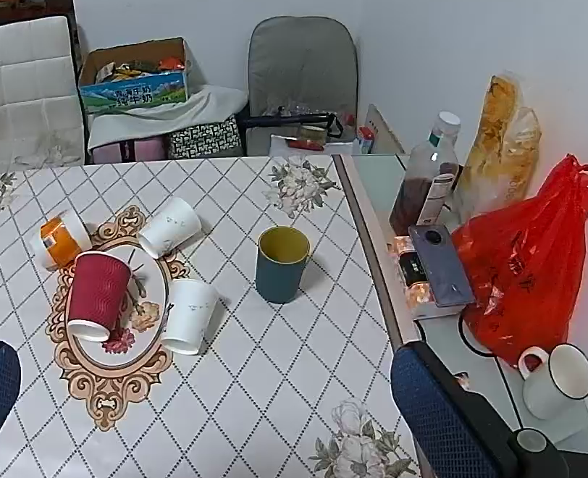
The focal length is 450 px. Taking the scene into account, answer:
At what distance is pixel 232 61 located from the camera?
4.923ft

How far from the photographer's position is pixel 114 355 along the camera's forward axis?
579mm

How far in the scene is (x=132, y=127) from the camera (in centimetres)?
131.9

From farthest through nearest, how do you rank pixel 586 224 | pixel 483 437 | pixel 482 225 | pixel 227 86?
pixel 227 86 > pixel 482 225 > pixel 586 224 > pixel 483 437

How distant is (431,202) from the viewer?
0.749 meters

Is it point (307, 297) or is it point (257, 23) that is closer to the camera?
point (307, 297)

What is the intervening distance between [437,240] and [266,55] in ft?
3.333

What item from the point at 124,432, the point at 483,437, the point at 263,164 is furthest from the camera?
the point at 263,164

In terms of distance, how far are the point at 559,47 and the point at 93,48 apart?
1420mm

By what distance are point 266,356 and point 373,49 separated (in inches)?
45.09

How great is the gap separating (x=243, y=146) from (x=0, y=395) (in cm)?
145.5

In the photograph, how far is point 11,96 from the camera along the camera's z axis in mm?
1233

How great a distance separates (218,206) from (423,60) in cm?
69.3

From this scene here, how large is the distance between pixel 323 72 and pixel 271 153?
0.375 meters

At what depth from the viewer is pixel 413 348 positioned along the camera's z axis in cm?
10.7

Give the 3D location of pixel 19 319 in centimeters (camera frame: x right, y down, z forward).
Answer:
(-41.5, 13.0, 58.5)

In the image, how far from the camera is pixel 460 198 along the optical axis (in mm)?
861

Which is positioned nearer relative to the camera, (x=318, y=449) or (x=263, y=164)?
(x=318, y=449)

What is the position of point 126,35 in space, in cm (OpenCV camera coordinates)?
(-55.7, -70.6, 135.1)

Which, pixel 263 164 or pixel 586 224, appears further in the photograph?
pixel 263 164

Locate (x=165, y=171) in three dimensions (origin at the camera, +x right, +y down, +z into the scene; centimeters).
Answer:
(-25.5, -13.6, 86.1)

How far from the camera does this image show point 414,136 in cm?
121.4

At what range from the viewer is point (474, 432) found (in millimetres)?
81
